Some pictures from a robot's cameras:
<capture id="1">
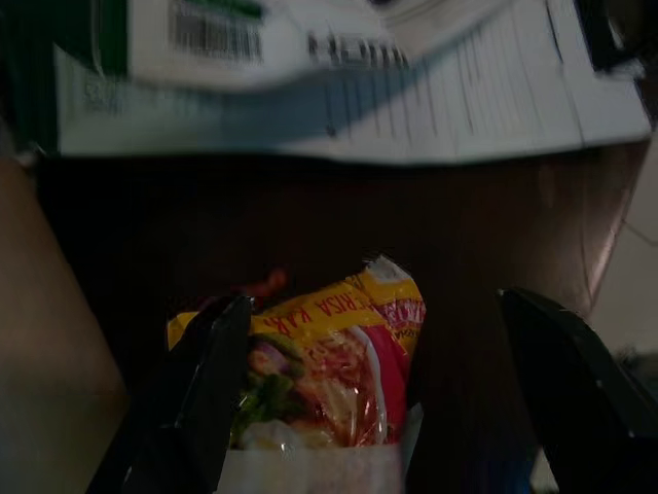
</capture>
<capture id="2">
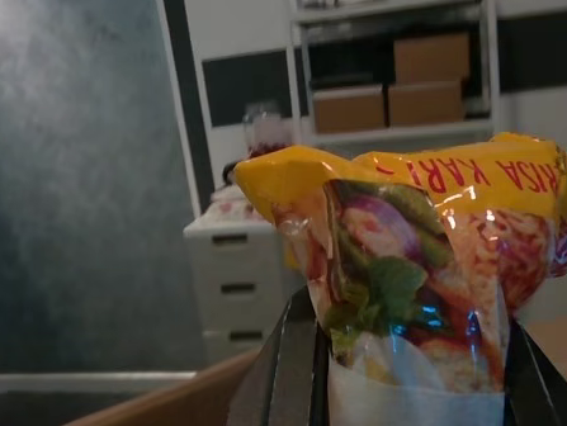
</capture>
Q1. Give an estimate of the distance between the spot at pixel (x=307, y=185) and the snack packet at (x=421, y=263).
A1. Approximately 2 cm

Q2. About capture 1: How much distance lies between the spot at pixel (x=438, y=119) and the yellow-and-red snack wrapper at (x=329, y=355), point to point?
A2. Approximately 10 cm

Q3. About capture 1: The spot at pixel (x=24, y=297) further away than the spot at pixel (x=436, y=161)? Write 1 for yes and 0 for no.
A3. 0

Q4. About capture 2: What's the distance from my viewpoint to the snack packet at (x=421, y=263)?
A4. Approximately 6 cm

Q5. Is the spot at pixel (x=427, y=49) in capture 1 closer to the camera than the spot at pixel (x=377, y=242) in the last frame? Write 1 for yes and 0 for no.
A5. 0

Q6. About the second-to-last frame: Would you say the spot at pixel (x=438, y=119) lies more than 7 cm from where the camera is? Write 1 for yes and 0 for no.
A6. 1

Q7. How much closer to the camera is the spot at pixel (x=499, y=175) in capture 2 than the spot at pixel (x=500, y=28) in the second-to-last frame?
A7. 9 cm

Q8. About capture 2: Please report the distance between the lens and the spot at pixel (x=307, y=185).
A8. Approximately 7 cm

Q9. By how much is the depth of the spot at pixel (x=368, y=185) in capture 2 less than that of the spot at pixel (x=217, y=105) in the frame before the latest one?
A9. 6 cm

